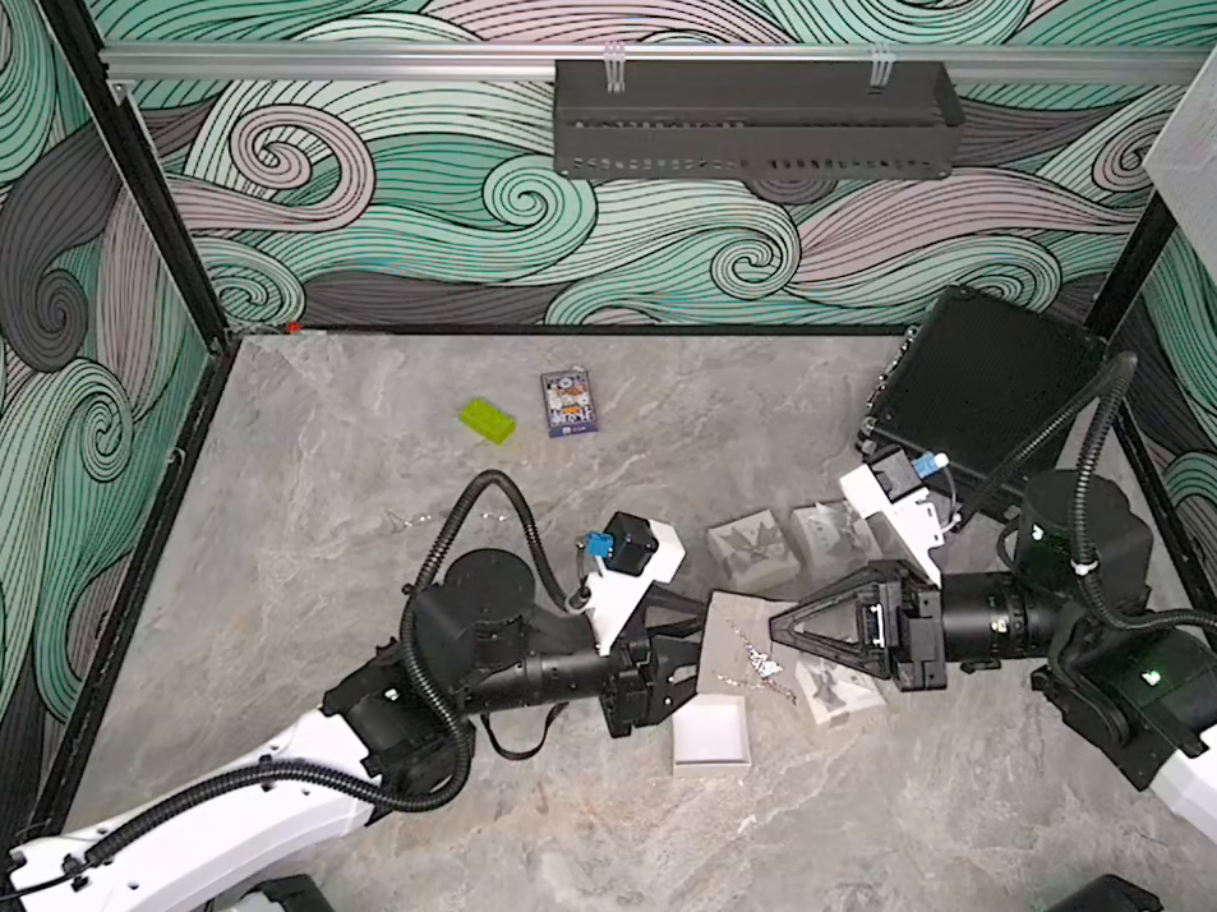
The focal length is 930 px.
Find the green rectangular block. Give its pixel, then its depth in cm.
(480, 414), 112.0 cm
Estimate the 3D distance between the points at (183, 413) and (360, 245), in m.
0.32
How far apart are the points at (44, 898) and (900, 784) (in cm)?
69.3
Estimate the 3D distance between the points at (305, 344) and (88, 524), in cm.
35.0
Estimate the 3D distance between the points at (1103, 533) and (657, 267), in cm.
76.3
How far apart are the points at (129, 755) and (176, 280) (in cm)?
58.1
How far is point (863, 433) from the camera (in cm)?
106.7
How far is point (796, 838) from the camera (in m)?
0.83
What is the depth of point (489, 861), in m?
0.82
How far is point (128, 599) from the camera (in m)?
1.04
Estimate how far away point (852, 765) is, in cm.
87.0
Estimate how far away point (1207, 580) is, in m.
1.05
